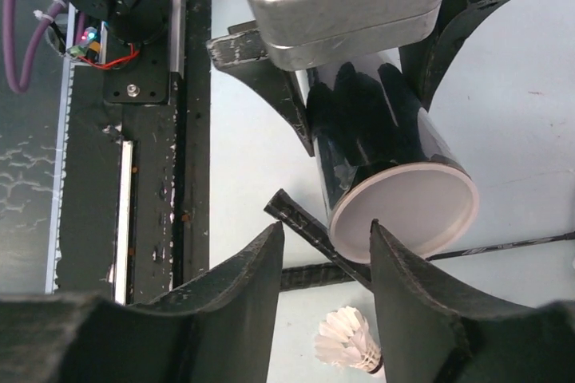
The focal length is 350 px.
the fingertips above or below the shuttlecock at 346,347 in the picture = above
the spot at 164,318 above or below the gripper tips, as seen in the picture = below
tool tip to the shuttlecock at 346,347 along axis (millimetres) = 24
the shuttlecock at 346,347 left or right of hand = right
